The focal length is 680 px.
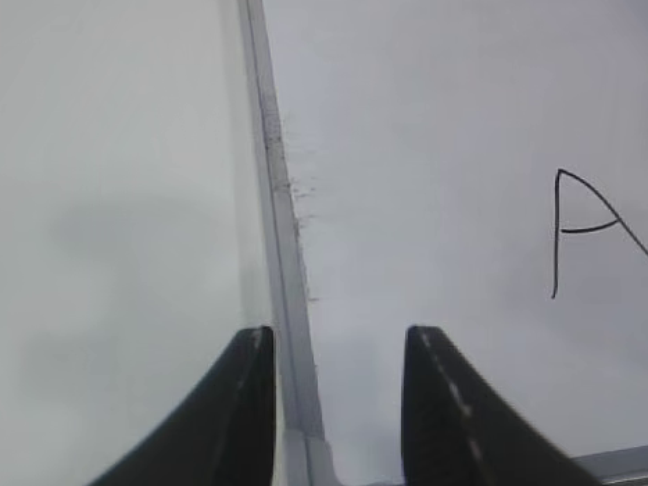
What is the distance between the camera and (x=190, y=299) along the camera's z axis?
0.358m

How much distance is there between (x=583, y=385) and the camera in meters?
0.324

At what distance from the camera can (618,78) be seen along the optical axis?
1.450 feet

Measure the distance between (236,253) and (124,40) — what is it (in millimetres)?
206

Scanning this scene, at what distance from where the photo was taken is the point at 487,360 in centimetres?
33.1

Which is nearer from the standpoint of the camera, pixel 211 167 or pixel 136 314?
pixel 136 314

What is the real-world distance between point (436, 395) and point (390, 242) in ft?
0.913

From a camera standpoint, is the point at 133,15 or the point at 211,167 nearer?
the point at 211,167

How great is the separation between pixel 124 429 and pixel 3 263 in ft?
0.401

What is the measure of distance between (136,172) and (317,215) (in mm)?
115

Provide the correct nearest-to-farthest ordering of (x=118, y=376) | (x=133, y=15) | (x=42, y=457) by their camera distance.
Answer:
1. (x=42, y=457)
2. (x=118, y=376)
3. (x=133, y=15)

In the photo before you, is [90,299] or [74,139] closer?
[90,299]

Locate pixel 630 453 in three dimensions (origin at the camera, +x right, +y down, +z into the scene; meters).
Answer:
(0.133, 0.091, 0.306)

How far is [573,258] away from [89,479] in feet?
0.847

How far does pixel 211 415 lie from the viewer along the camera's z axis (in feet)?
0.289

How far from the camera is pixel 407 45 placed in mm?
465

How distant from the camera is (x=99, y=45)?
0.478 m

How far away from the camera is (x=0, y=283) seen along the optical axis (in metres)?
0.365

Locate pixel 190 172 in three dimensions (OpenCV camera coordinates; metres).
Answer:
(-0.080, -0.042, 0.408)

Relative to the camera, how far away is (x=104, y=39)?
482 millimetres

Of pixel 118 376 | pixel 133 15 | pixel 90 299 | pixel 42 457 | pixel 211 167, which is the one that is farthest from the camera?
pixel 133 15

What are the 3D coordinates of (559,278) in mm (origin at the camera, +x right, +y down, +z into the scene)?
(122, 18, 357)

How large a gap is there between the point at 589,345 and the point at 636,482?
6.3cm
